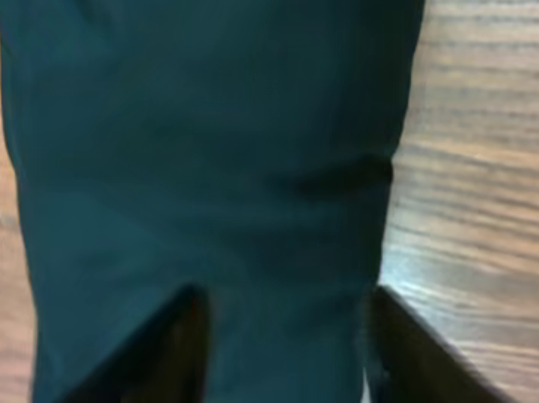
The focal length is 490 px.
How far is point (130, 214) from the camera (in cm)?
20.2
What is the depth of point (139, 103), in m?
0.188
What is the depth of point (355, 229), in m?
0.187
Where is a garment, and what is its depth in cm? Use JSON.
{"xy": [209, 21], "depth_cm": 17.2}
